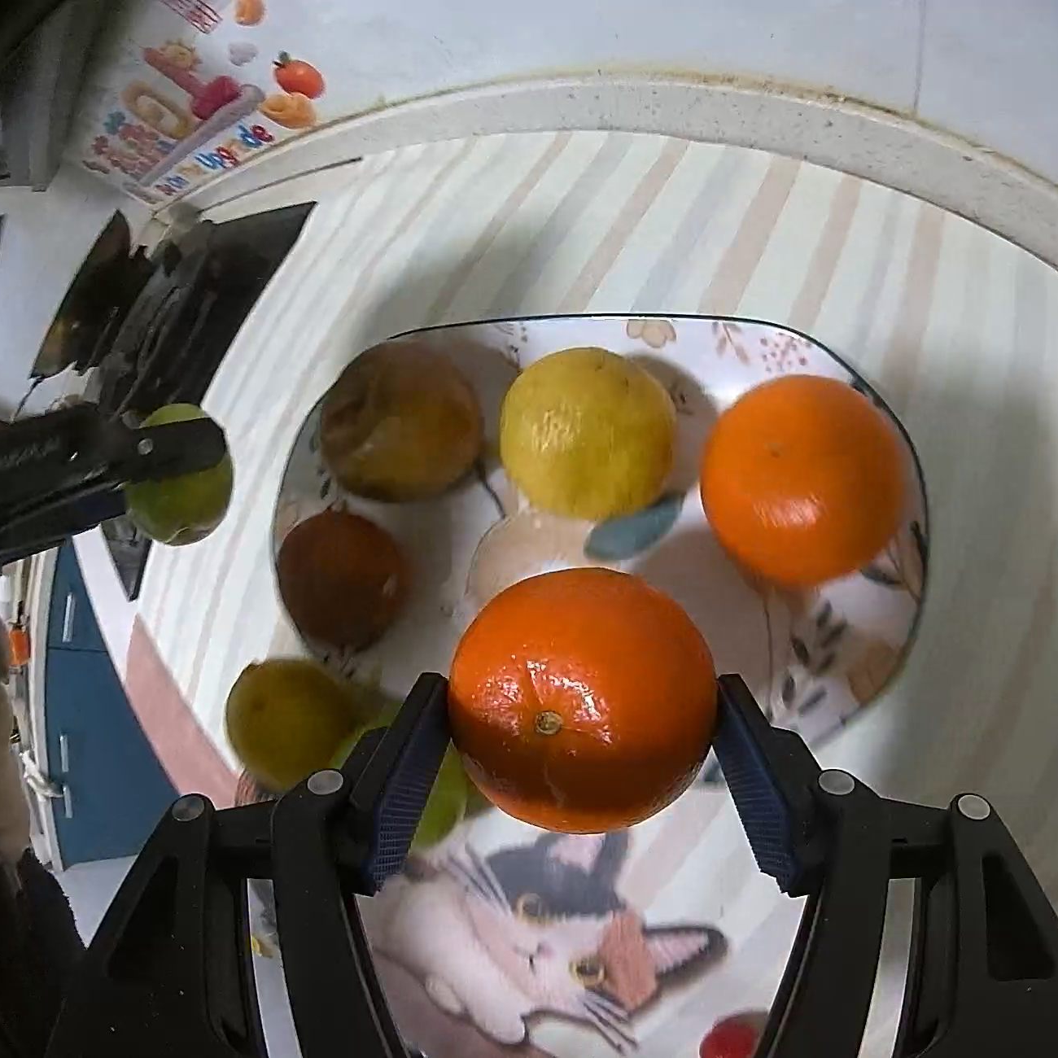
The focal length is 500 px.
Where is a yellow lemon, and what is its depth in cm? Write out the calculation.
Pixel: (587, 432)
Edge pixels: (498, 435), (676, 435)
Size in pixels = 676 - 498 = 178 px
True size ~ 5.4 cm
Distance = focal length * true size / size in pixels = 500 * 5.4 / 178 = 15.2 cm
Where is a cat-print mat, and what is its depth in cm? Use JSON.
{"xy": [550, 937], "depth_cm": 17.1}
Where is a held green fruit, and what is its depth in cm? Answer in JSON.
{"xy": [180, 497], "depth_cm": 13.7}
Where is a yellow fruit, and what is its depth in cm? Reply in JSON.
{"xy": [290, 717], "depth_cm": 17.4}
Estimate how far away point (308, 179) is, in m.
0.35
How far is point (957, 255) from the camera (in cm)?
15.5
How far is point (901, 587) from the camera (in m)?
0.13
